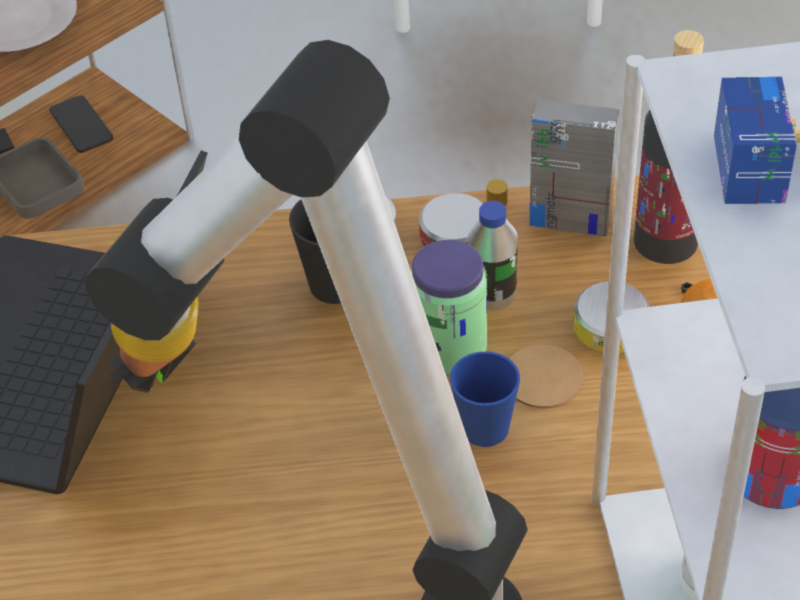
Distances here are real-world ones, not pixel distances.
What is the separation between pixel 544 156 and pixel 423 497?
1.927 feet

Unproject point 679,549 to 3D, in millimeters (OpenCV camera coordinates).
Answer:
(279, 249, 1569)

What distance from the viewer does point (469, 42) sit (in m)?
3.098

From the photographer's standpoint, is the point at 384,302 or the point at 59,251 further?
the point at 59,251

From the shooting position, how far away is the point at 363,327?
1210 mm

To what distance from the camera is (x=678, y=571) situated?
5.090 feet

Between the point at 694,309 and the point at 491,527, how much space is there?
0.870 feet

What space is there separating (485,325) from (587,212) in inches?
8.88

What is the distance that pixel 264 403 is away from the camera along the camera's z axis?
1727 mm

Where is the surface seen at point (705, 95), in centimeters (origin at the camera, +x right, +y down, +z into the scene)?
(22.6, -15.1, 116.5)

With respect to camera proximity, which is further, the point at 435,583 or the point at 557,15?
the point at 557,15

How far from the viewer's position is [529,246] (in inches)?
73.66

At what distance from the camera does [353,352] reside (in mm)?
1771

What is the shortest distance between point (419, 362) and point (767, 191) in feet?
1.025

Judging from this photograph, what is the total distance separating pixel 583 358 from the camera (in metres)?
1.750

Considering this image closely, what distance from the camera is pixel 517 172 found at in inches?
111.83

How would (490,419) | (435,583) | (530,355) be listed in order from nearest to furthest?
(435,583) → (490,419) → (530,355)

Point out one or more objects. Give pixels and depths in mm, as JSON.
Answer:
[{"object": "coaster", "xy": [547, 376], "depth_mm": 1730}, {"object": "bottle", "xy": [496, 253], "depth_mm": 1736}]
